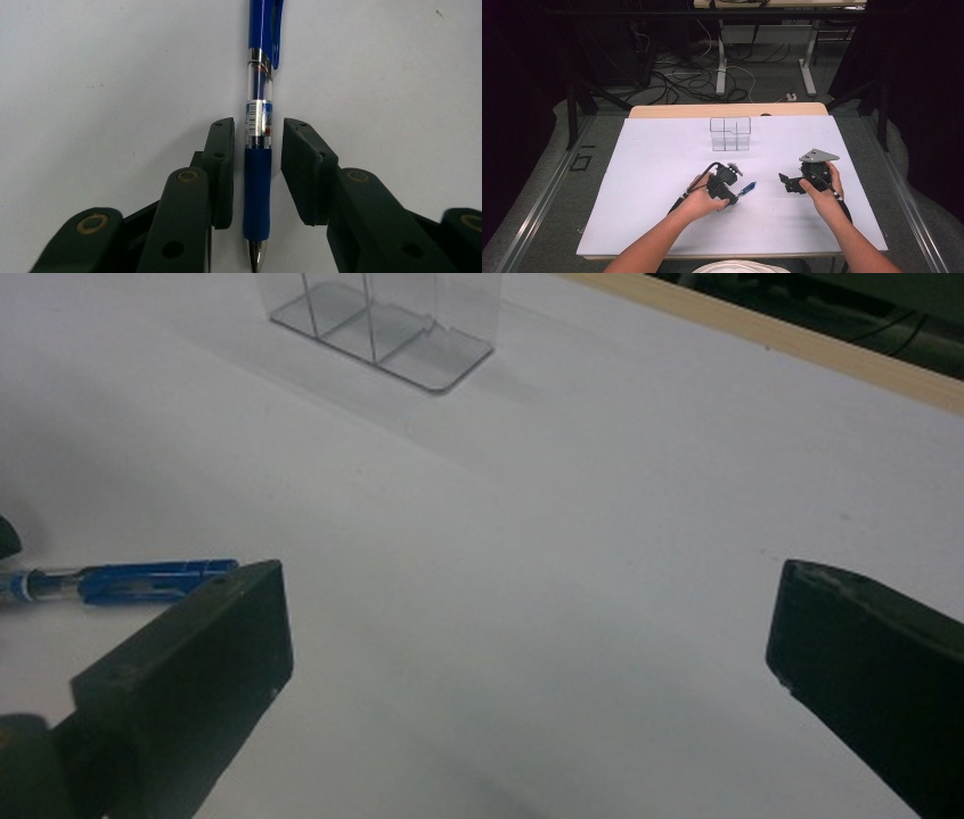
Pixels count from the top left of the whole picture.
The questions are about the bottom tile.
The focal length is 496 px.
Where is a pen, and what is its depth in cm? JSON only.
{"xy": [140, 581], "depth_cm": 16.7}
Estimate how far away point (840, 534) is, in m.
0.22
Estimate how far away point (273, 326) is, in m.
0.28
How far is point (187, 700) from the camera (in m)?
0.06
